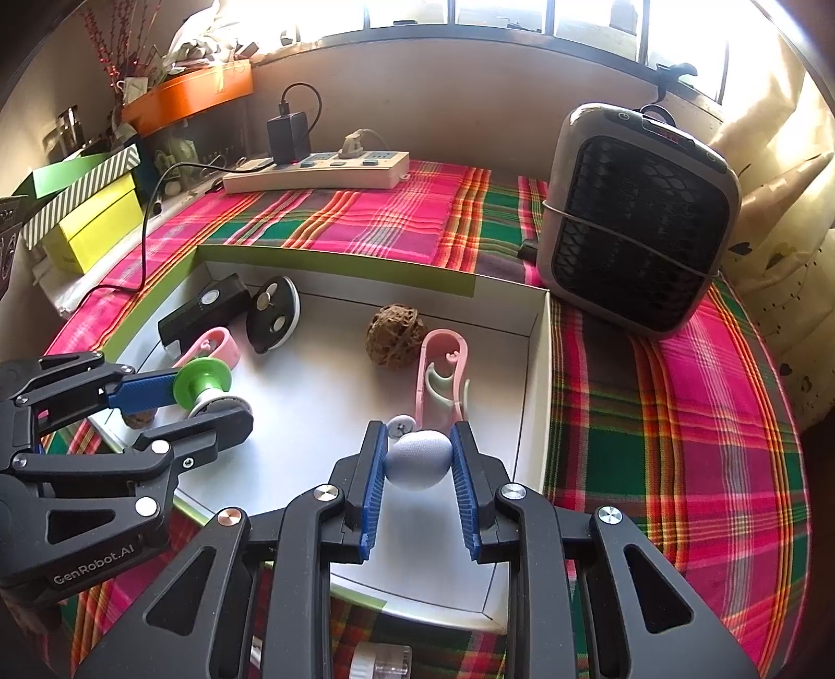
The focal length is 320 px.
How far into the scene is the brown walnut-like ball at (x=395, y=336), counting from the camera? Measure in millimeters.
Its depth is about 144 millimeters.
